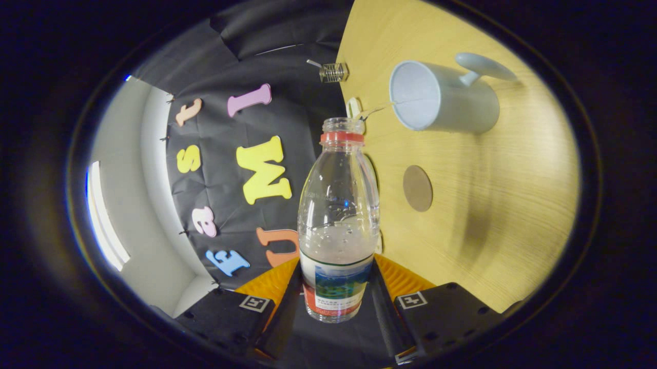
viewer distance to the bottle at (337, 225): 3.7 in
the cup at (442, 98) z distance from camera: 3.7 in
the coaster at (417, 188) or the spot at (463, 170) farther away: the coaster at (417, 188)
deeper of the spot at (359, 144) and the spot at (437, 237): the spot at (437, 237)
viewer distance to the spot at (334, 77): 21.1 in
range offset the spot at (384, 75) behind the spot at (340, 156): 7.9 in
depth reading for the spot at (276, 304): 2.5 in
